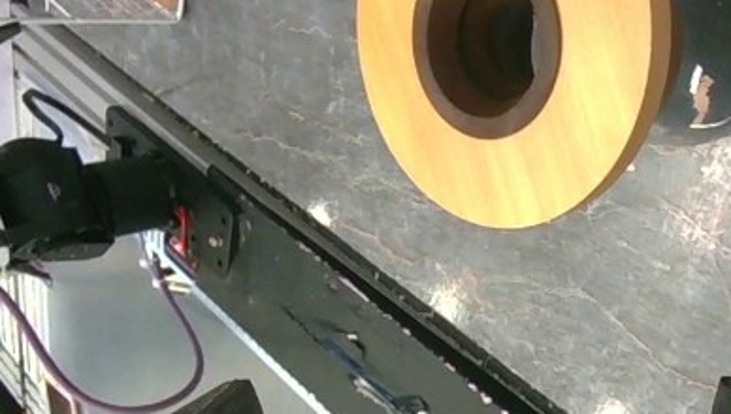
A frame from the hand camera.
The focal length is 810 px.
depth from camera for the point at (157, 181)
69.7 cm
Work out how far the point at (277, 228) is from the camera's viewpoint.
62.6 cm
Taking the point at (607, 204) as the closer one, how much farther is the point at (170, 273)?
37.4 cm
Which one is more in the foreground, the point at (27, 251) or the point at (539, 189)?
the point at (539, 189)
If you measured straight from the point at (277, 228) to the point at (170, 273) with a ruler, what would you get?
19.2 cm
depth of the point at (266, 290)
65.4 cm
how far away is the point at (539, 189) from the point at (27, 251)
47.8 cm
